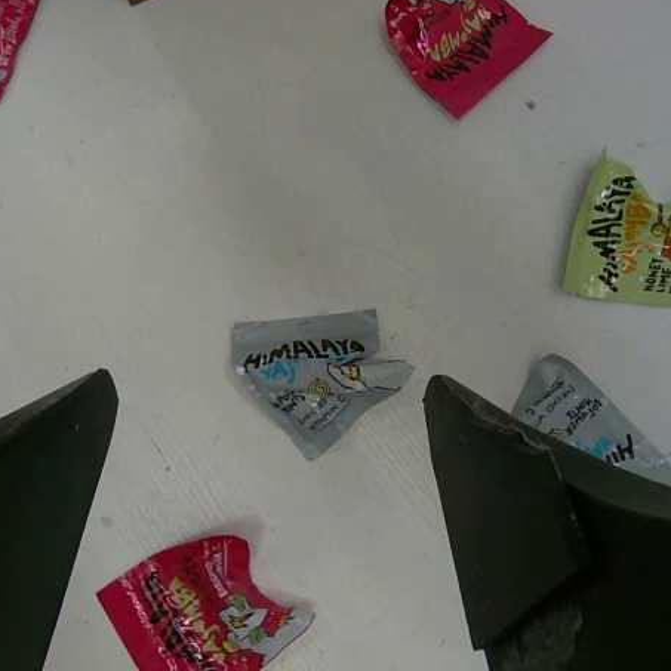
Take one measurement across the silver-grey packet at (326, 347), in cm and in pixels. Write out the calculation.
Real size ≈ 9.0 cm
Opposite edges: (260, 404), (373, 309)
Size in pixels = √((373 − 260)² + (404 − 309)²) = 148 px
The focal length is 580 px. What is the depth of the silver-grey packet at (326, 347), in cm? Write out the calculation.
Depth = focal length × real size ÷ size in pixels = 580 × 9.0 ÷ 148 = 35.3 cm
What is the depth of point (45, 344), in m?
0.369
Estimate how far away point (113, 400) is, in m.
0.152
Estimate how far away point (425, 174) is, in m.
0.375
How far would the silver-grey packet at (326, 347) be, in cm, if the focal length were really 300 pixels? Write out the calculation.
Depth = focal length × real size ÷ size in pixels = 300 × 9.0 ÷ 148 = 18.2 cm
